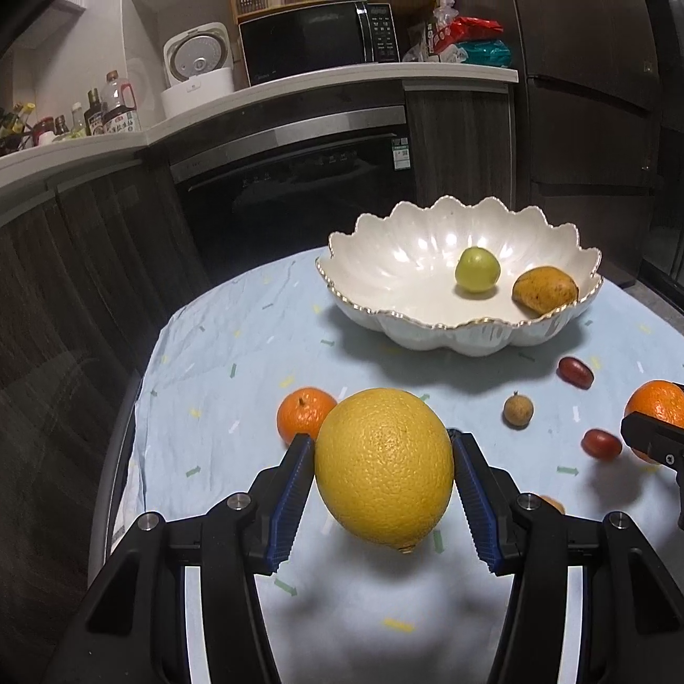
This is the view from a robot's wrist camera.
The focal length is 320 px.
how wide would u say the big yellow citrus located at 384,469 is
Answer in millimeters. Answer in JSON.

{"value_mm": 51}

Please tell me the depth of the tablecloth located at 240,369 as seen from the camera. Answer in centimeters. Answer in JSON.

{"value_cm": 29.6}

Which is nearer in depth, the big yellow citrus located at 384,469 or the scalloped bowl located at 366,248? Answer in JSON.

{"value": "big yellow citrus"}

